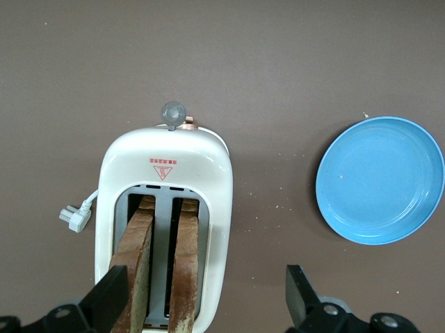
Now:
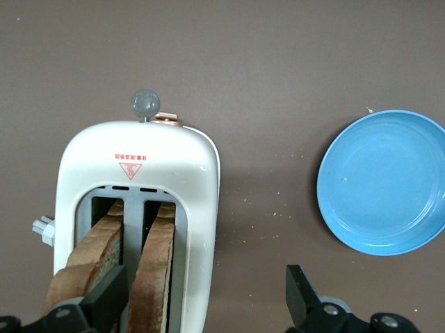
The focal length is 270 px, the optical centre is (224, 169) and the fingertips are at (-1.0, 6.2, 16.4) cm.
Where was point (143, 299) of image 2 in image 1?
[182, 278]
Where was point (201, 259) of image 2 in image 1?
[219, 247]
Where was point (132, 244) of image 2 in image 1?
[162, 233]
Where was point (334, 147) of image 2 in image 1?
[333, 148]
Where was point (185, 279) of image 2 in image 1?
[206, 263]
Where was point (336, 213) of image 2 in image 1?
[332, 207]
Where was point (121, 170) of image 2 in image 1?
[154, 172]
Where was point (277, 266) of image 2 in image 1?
[277, 253]
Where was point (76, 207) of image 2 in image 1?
[116, 202]
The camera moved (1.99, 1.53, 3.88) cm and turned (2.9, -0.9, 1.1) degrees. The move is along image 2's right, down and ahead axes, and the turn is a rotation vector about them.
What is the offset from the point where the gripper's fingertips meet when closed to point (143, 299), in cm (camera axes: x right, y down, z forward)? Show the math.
Same point in image 1: (182, 278)
Lens distortion: small
Corrected for the turn = (182, 278) rotated by (-2.9, 0.9, -1.1) degrees = (188, 295)
Parallax in x = 188 − 143 = 45 px
Pixels from centre = 188 − 224 = -36 px
Depth = (focal length × move right − pixels from centre × move ahead) / parallax = (270 × 1.99 − (-36) × 3.88) / 45 = (537.3 − (-139.68)) / 45 = 676.98 / 45 = 15.0 cm
Right of the camera = (x − centre x) × depth / focal length = (143 − 224) × 15.0 / 270 = -4.5 cm
Down from the camera = (y − centre y) × depth / focal length = (299 − 169) × 15.0 / 270 = 7.2 cm
From the fingertips = (right, down, depth) − fingertips = (-4.5, 7.2, 15.0) − (-1.0, 6.2, 16.4) = (-3.5, 1.0, -1.4) cm
Between the fingers? maybe
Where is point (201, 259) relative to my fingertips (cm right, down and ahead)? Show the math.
Same point in image 1: (219, 247)
Lens distortion: small
Corrected for the turn = (219, 247) rotated by (-2.9, 0.9, -1.1) degrees = (225, 262)
Parallax in x = 225 − 201 = 24 px
Pixels from centre = 225 − 224 = 1 px
Depth = (focal length × move right − pixels from centre × move ahead) / parallax = (270 × 1.99 − 1 × 3.88) / 24 = (537.3 − 3.88) / 24 = 533.42 / 24 = 22.2 cm
Right of the camera = (x − centre x) × depth / focal length = (201 − 224) × 22.2 / 270 = -1.9 cm
Down from the camera = (y − centre y) × depth / focal length = (259 − 169) × 22.2 / 270 = 7.4 cm
From the fingertips = (right, down, depth) − fingertips = (-1.9, 7.4, 22.2) − (-1.0, 6.2, 16.4) = (-0.9, 1.2, 5.8) cm
Between the fingers? no
